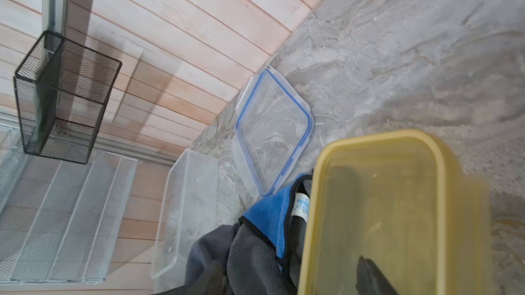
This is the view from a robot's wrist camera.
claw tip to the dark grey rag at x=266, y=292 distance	26cm
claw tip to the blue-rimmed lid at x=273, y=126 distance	38cm
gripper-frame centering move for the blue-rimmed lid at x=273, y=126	left: 4cm, down: 12cm
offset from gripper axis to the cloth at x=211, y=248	left: 13cm, down: 24cm
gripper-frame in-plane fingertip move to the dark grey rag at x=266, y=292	left: 3cm, down: 22cm
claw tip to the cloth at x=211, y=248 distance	34cm
